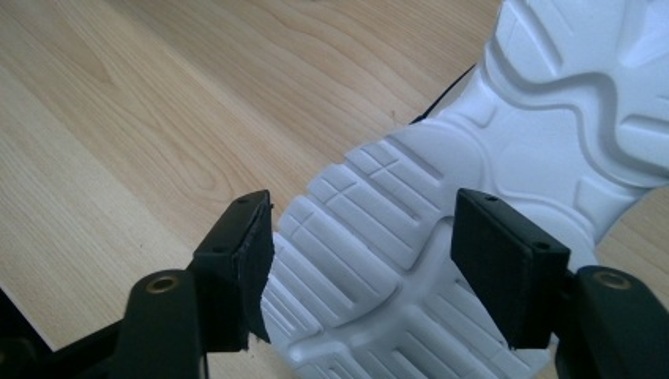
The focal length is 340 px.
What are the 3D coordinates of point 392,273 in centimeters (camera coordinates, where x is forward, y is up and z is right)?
(12.1, -2.9, 2.1)

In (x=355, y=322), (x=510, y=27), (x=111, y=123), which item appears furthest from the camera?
(x=111, y=123)

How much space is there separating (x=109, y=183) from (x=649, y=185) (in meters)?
0.248

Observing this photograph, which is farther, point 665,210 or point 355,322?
point 665,210

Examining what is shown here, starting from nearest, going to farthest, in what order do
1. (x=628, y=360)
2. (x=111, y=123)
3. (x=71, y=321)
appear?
(x=628, y=360), (x=71, y=321), (x=111, y=123)

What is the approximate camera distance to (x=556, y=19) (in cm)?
10.3

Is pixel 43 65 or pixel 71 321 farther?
pixel 43 65

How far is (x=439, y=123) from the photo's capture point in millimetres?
116

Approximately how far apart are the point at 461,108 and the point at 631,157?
0.051m

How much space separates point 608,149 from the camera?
10.4 centimetres

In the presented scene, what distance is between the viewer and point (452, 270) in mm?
116

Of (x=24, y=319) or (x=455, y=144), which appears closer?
(x=455, y=144)

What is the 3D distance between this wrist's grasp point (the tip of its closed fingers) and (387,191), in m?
0.014

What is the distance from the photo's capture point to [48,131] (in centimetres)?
21.3

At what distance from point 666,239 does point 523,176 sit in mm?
143

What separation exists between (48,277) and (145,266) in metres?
0.054

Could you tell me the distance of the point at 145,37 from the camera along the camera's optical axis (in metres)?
0.231

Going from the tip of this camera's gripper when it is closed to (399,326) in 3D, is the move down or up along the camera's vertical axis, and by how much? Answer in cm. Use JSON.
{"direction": "down", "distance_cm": 4.0}

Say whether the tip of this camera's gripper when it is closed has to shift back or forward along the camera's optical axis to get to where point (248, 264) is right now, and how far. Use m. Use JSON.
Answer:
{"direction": "back", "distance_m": 0.038}

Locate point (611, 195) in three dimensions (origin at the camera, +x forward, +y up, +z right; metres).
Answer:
(0.107, -0.001, 0.087)

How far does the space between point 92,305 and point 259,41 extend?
185mm

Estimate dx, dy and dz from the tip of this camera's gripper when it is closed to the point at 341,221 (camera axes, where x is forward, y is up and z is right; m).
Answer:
(0.011, -0.003, -0.006)

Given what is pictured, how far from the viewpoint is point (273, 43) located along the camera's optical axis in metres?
0.227

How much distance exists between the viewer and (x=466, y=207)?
0.291 ft

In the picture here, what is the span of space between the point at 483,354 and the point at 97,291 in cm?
19.1

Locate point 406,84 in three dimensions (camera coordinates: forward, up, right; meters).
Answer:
(0.217, 0.067, 0.046)

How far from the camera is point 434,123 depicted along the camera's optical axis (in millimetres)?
117
